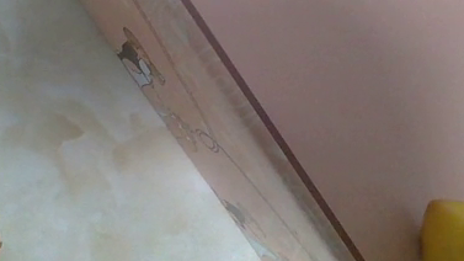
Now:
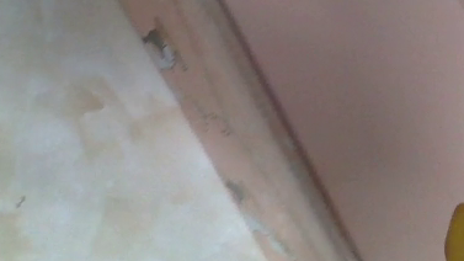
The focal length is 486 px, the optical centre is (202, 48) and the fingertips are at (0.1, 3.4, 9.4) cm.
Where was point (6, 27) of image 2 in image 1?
out of view
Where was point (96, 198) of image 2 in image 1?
[82, 236]
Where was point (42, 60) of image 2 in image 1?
[10, 90]
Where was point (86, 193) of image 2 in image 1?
[71, 232]
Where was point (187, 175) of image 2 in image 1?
[182, 201]
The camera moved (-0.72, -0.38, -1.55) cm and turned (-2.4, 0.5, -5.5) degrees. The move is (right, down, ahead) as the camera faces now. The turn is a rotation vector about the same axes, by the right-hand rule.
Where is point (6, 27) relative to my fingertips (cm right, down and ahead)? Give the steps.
Same point in image 1: out of view, so can't triangulate
Depth: about 16.6 cm
Right of the camera = (x - centre x) * depth / focal length = (6 - 202) * 16.6 / 486 = -6.7 cm
Down from the camera = (y - centre y) * depth / focal length = (27 - 48) * 16.6 / 486 = -0.7 cm
From the fingertips = (right, down, depth) - fingertips = (-6.7, -0.7, 16.6) - (0.1, 3.4, 9.4) = (-6.8, -4.1, 7.2) cm
Would closing now pinch that exact spot? no
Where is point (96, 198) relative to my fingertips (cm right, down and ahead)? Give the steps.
Same point in image 1: (82, 236)
Lens distortion: small
Without the rotation = (82, 236) rotated by (2.4, -0.5, 5.5) degrees = (63, 201)
Parallax in x = 63 - 96 = -33 px
Pixels from centre = 63 - 202 = -139 px
Depth = (focal length * move right - pixels from centre * move ahead) / parallax = (486 * (-0.72) - (-139) * (-1.55)) / (-33) = (-349.92 - 215.45) / (-33) = -565.37 / (-33) = 17.1 cm
Right of the camera = (x - centre x) * depth / focal length = (96 - 202) * 17.1 / 486 = -3.7 cm
Down from the camera = (y - centre y) * depth / focal length = (198 - 48) * 17.1 / 486 = 5.3 cm
From the fingertips = (right, down, depth) - fingertips = (-3.7, 5.3, 17.1) - (0.1, 3.4, 9.4) = (-3.8, 1.9, 7.7) cm
Would closing now pinch that exact spot? no
